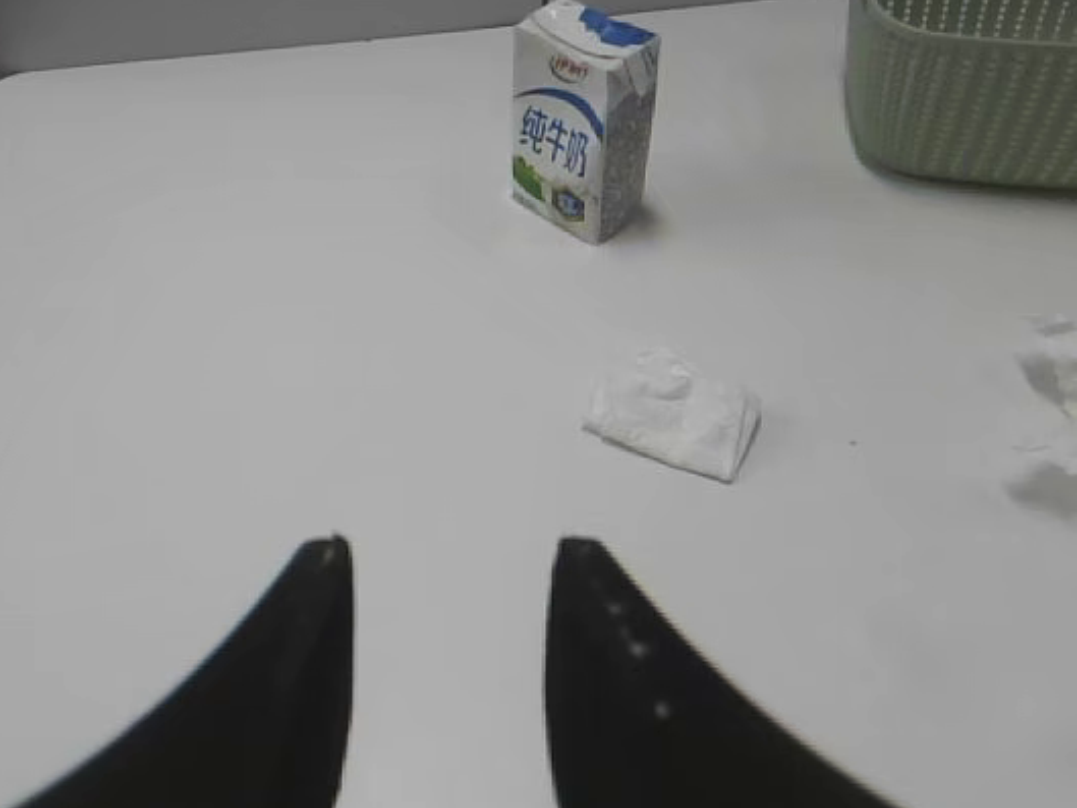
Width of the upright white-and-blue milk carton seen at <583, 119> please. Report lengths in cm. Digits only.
6.8
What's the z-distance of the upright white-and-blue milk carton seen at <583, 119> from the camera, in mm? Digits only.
463
